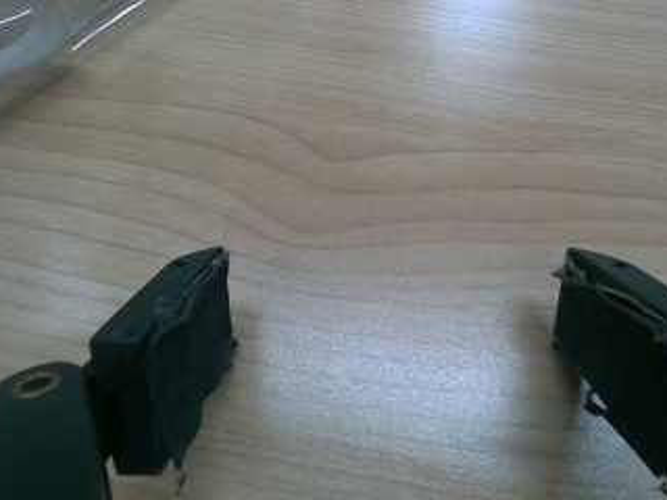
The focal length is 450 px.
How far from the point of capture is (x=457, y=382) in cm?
10.3

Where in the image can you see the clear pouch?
(7, 53)

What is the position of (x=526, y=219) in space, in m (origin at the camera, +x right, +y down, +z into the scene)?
(0.053, -0.008, 0.122)

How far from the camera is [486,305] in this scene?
0.365ft

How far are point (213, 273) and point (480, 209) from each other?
76 millimetres

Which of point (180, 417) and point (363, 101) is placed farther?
point (363, 101)

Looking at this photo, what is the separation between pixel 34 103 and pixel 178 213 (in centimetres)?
6.8

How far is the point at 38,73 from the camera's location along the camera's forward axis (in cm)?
15.4

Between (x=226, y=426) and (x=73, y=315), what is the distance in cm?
4.8

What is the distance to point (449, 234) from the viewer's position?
12.1 centimetres

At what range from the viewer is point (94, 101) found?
0.485 ft

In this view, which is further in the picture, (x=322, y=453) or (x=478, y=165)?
(x=478, y=165)

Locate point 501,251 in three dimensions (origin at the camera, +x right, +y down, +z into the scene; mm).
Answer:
(44, 0, 118)

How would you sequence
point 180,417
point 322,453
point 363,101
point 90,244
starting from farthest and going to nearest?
point 363,101 → point 90,244 → point 322,453 → point 180,417

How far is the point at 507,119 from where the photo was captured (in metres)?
0.14

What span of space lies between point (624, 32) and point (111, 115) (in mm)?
177

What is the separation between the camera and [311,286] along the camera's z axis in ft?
0.38

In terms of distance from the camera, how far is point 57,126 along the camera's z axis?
0.14 m
